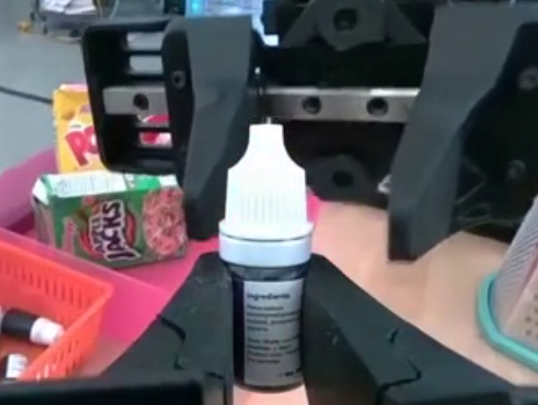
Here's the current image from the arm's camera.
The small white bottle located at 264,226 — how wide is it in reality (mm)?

16 mm

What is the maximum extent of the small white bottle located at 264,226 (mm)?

50 mm

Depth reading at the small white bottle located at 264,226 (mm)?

94 mm

